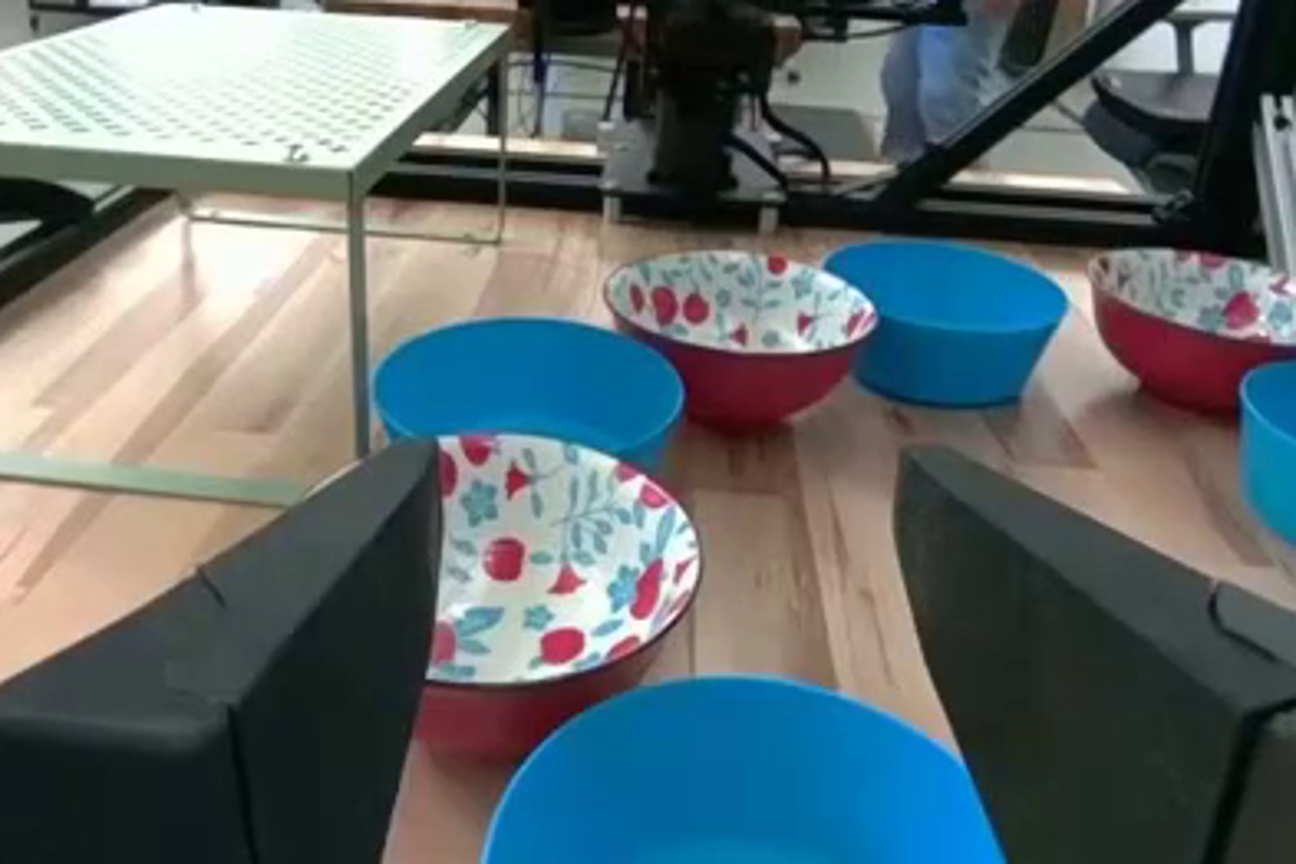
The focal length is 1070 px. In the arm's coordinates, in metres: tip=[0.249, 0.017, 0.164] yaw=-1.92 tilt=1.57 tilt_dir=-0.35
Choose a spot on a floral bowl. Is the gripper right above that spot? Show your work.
Floral bowl: pixel (562, 565)
Going straight down, the gripper lands: below the image
Gap right in the image ~ -0.013 m
Gap up in the image ~ 0.202 m
Image right, in the arm's axes = (cos(yaw), sin(yaw)) = (cos(-1.92), sin(-1.92)) = (-0.342, -0.940)
Image up, in the arm's axes = (-sin(yaw), cos(yaw)) = (0.940, -0.342)
Move = gap right * image right + gap up * image up = -0.013 * (-0.342, -0.940) + 0.202 * (0.940, -0.342) = (0.194, -0.057) m
Goal = tip + move = (0.249, 0.017) + (0.194, -0.057) = (0.443, -0.040) m
Length of the move = sqrt(0.194**2 + (-0.057)**2) = 0.202 m
Lined up (within 0.02 m)? 0.202 >= 0.02, so no
